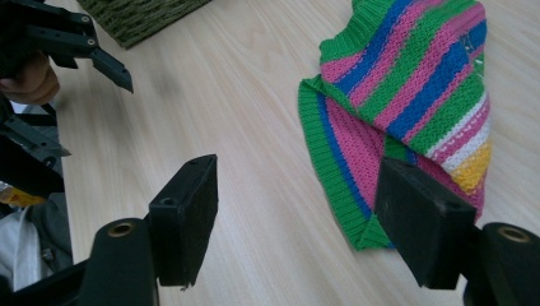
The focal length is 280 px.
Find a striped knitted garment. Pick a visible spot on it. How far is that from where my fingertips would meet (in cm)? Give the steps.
Where the fingertips would meet: pixel (291, 169), depth ≈ 11.2 cm
Striped knitted garment: pixel (394, 102), depth ≈ 19.3 cm
Forward = object depth - fingertip depth = 19.3 - 11.2 = 8.1 cm
Right of the fingertips ≈ 7.8 cm
Down from the fingertips ≈ -4.2 cm
Distance = sqrt(forward^2 + right^2 + down^2) = sqrt(8.1^2 + 7.8^2 + (-4.2)^2) = 12.0 cm
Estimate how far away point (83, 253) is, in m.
0.243
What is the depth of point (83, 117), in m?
0.316
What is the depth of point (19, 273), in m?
0.316
